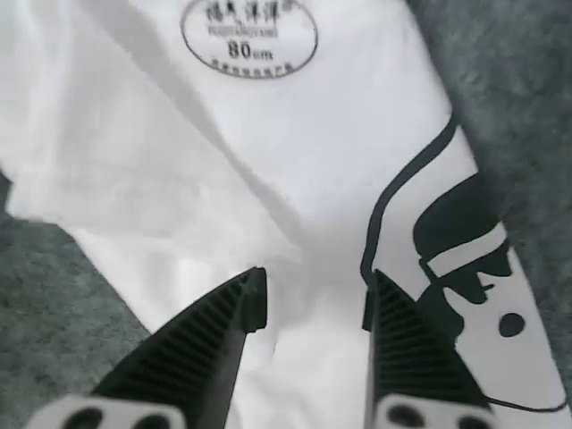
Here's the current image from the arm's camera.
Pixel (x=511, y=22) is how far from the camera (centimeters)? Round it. ~12 cm.
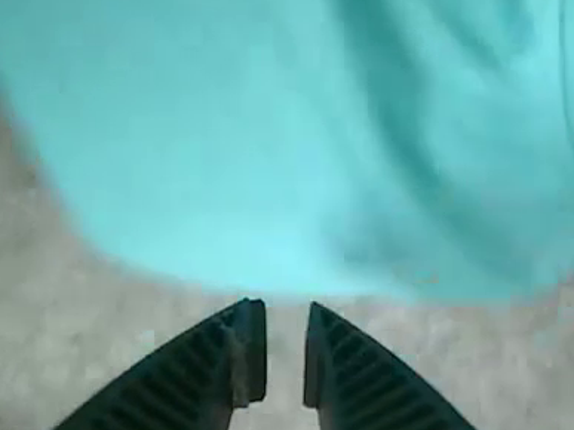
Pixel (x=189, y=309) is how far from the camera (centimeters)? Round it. ~19 cm.
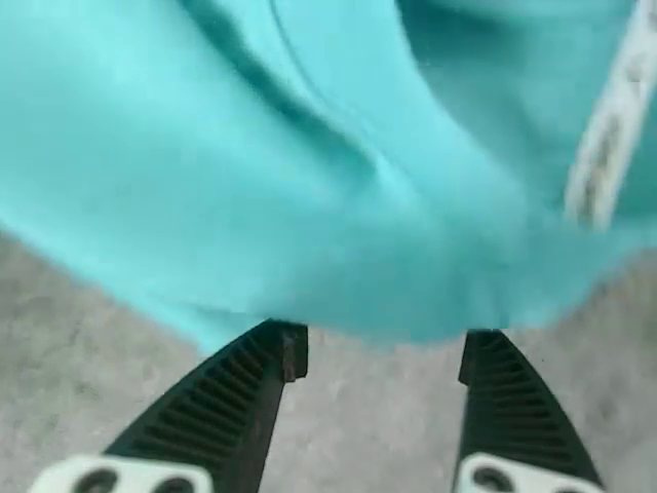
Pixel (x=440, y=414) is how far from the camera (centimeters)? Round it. ~18 cm.
